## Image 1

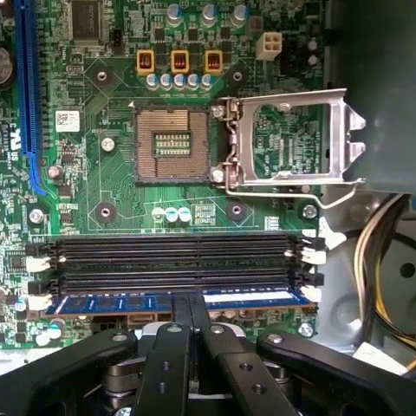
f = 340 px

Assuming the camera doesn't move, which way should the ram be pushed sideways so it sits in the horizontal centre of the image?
right

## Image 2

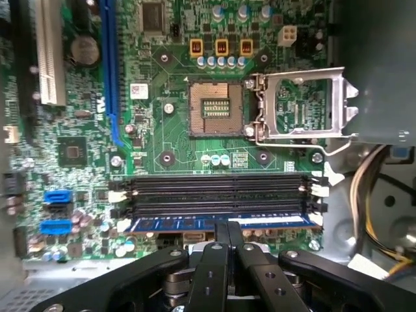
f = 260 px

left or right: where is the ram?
right

